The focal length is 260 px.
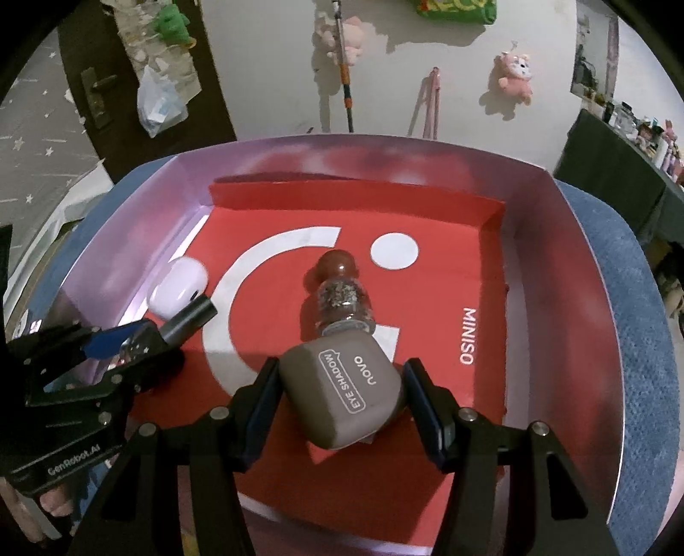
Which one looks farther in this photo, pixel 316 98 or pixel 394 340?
pixel 316 98

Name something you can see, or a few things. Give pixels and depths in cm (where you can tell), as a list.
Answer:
- brown round cap (336,264): 15.0 cm
- box (598,325)
- brown Novo eye shadow case (342,394): 9.8 cm

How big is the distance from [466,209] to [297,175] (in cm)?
13.1

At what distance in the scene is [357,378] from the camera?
0.104 meters

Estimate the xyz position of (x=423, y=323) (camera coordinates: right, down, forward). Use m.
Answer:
(0.046, 0.015, 0.144)

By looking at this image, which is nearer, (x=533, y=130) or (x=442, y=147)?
(x=442, y=147)

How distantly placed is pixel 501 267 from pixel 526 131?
1326mm

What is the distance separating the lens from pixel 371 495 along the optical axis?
96 millimetres

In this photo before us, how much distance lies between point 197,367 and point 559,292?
8.40 inches

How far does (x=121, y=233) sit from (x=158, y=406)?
0.489 ft

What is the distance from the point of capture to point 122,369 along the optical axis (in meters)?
0.097

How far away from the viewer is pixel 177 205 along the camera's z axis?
0.217 meters

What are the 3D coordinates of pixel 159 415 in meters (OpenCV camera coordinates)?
(-0.116, 0.075, 0.124)

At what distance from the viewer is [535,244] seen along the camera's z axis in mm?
134

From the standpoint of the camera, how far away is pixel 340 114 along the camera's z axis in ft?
3.492

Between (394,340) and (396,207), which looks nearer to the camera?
(394,340)

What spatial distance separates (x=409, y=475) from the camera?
99mm

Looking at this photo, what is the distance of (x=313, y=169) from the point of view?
181 mm
